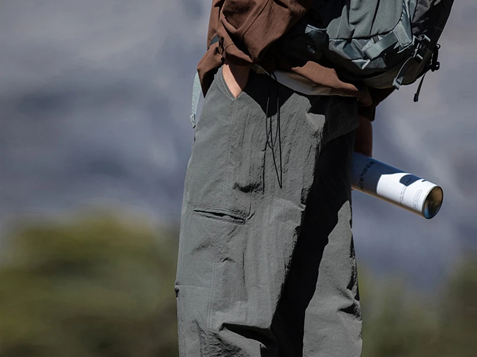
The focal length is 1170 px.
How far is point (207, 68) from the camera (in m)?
2.46
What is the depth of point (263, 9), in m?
2.26
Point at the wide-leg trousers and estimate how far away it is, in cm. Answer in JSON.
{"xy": [273, 287], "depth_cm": 241.6}
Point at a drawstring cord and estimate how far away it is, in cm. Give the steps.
Location: (278, 129)
Edge pixels: (269, 72), (280, 187)
Span in the image = sqrt((280 - 269)**2 + (187 - 72)**2) = 116 px
True span ~ 23.6 cm
Depth = focal length * true span / span in the image = 1170 * 23.6 / 116 = 238.0 cm
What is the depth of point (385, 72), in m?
2.41
